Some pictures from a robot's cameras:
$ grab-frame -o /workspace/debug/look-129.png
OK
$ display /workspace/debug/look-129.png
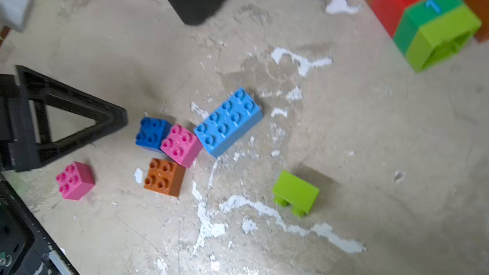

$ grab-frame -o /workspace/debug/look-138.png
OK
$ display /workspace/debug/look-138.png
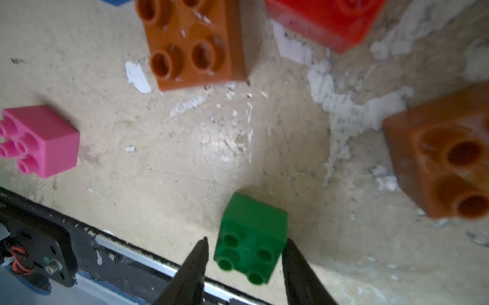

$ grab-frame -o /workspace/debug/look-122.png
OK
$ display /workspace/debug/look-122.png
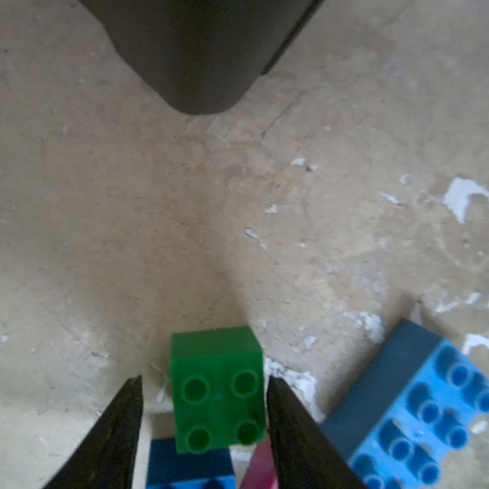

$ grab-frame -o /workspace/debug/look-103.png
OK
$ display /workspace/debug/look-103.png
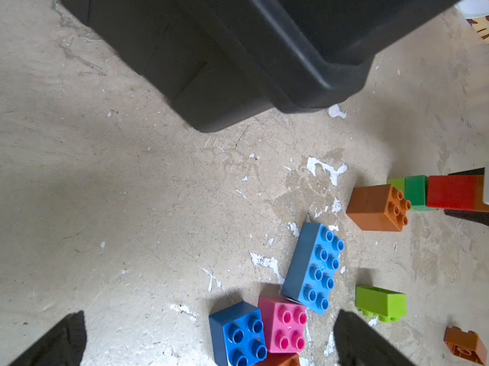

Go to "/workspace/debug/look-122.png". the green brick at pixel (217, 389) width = 0.030 m
